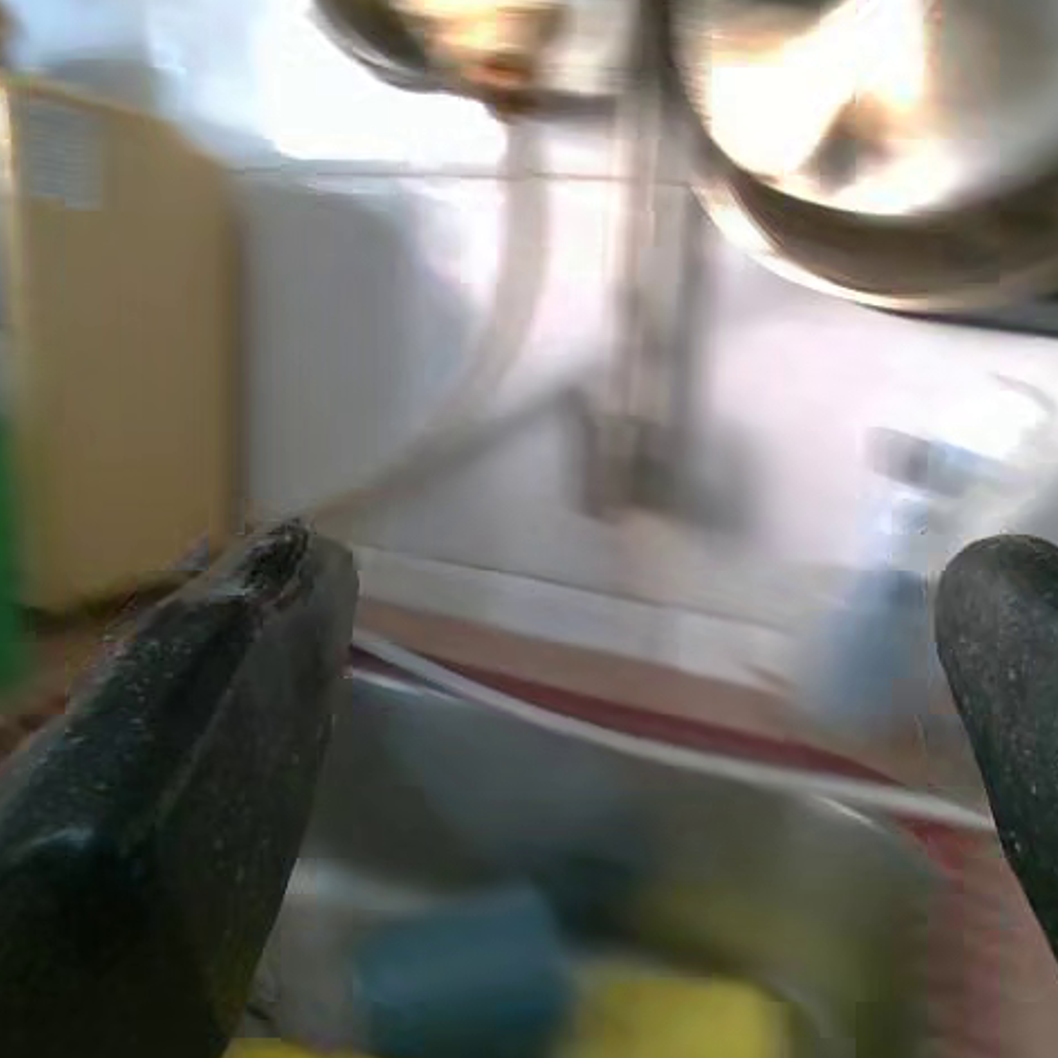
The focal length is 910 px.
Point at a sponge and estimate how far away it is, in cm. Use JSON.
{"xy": [645, 1018], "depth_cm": 41.9}
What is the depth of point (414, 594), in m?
0.57
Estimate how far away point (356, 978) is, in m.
0.39
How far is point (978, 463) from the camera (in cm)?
37.4
